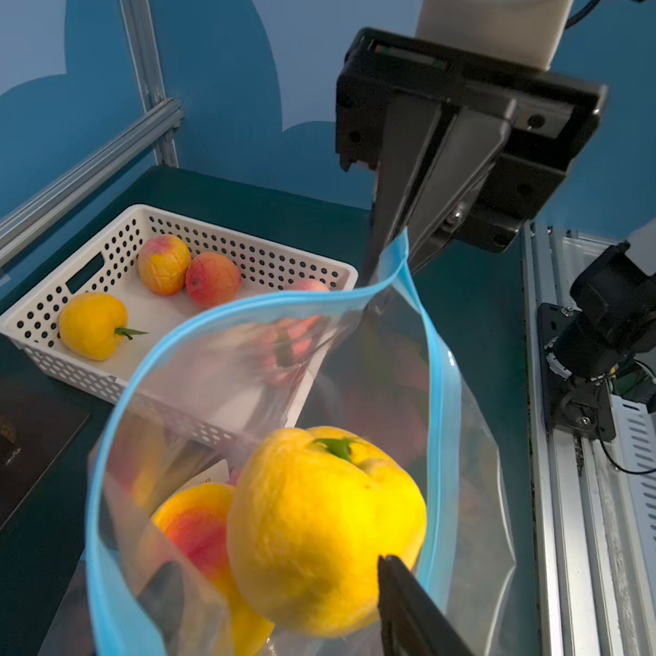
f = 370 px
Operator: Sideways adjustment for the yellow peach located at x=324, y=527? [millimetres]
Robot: Right: 12 millimetres.
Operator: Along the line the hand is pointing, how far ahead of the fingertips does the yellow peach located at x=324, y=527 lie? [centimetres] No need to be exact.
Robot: 1 centimetre.
